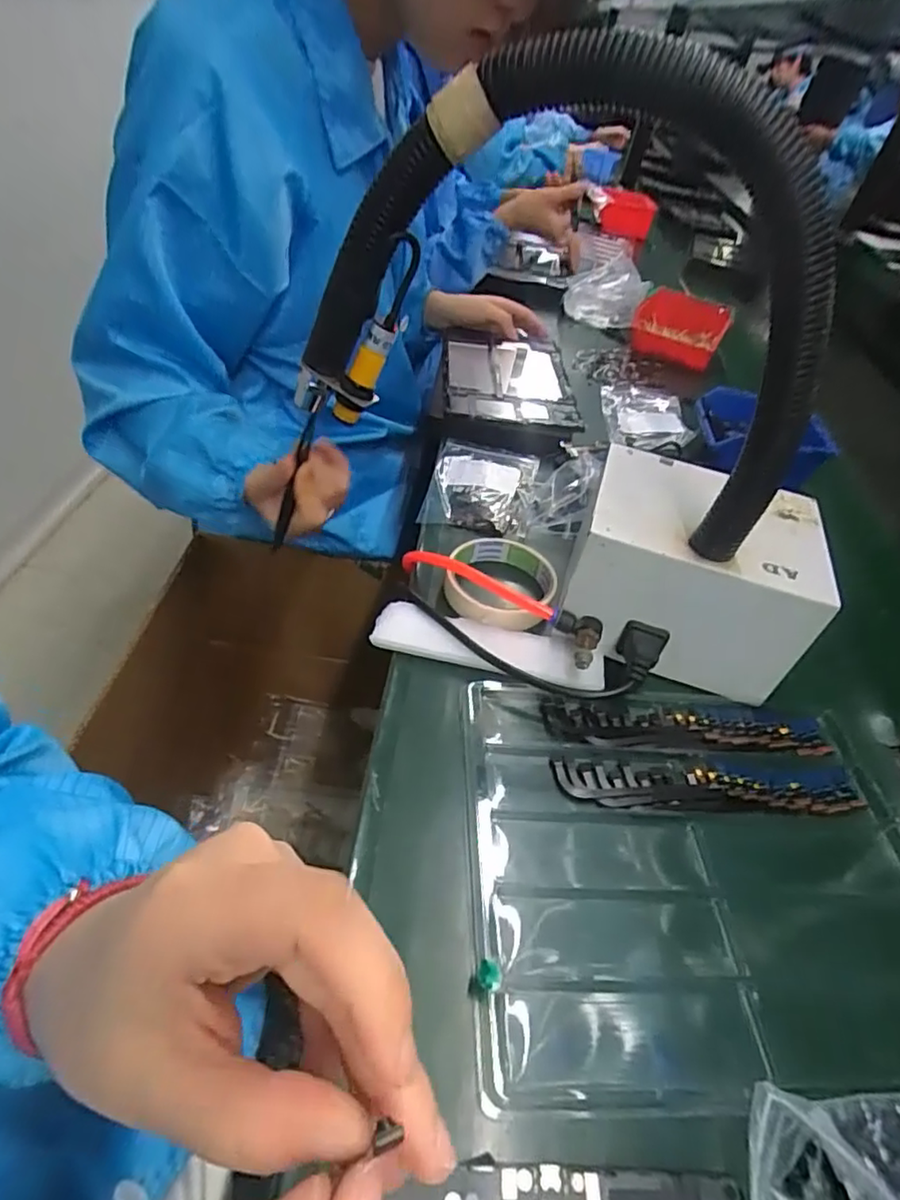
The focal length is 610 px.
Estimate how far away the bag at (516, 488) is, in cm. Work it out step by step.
Endpoints: (429, 488), (594, 493)
Physical size ≈ 15.7 cm
Apparent size = sqrt((594 - 429)^2 + (493 - 488)^2) = 165 px
Depth = focal length * physical size / apparent size = 610 * 15.7 / 165 = 58.0 cm
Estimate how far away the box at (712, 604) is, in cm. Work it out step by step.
Endpoints: (577, 536), (836, 614)
Physical size ≈ 19.7 cm
Apparent size = sqrt((836 - 577)^2 + (614 - 536)^2) = 270 px
Depth = focal length * physical size / apparent size = 610 * 19.7 / 270 = 44.5 cm
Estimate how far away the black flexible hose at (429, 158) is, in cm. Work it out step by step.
Endpoints: (360, 201), (814, 392)
Physical size ≈ 27.5 cm
Apparent size = sqrt((814 - 360)^2 + (392 - 201)^2) = 493 px
Depth = focal length * physical size / apparent size = 610 * 27.5 / 493 = 34.0 cm
